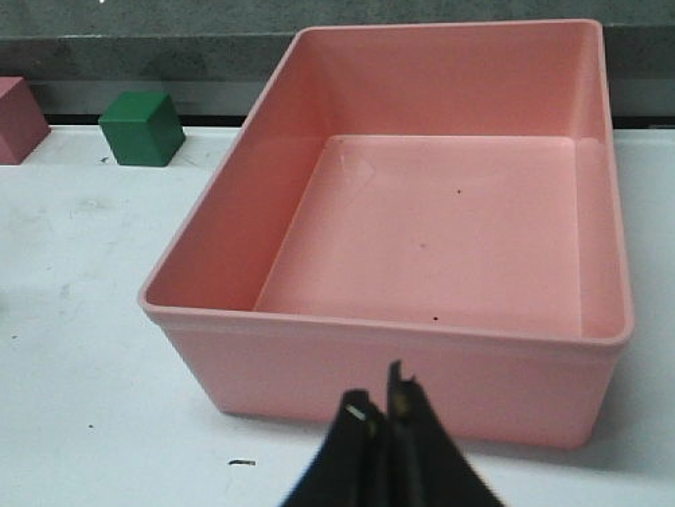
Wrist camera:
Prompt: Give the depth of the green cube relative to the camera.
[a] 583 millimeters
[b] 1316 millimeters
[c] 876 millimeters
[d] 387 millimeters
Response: a

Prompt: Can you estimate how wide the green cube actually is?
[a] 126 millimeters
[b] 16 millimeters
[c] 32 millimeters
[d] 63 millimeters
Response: d

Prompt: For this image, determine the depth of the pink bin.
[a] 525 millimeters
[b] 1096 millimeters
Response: a

